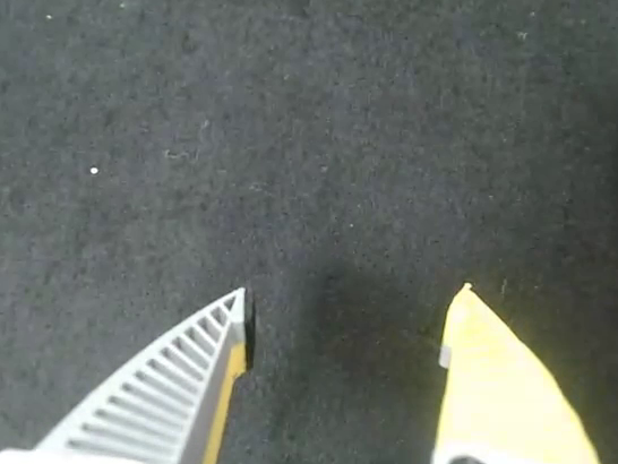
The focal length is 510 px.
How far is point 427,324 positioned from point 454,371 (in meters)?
0.05

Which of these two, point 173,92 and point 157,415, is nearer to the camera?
point 157,415

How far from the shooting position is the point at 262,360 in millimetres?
149

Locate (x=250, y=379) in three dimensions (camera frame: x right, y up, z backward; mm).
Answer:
(-17, -43, -149)

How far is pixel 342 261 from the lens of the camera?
0.15 meters

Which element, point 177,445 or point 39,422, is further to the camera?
point 39,422

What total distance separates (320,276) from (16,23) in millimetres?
123

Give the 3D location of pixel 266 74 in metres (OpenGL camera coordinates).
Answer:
(-0.013, 0.048, -0.154)

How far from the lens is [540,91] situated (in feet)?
0.50

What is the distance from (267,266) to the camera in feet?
0.49

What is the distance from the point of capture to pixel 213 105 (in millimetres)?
153

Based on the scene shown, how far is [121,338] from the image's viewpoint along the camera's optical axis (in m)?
0.15

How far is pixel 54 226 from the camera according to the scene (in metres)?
0.15

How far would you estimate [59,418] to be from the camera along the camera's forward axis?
0.15m

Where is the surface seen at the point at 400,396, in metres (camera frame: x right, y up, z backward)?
(0.026, -0.047, -0.149)

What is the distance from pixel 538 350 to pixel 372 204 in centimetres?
6.2

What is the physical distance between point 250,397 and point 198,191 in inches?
2.45

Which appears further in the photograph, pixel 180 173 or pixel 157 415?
pixel 180 173

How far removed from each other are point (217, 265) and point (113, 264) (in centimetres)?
3.2

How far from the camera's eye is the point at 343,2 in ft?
0.51

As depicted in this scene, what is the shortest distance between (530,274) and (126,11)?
0.14 meters
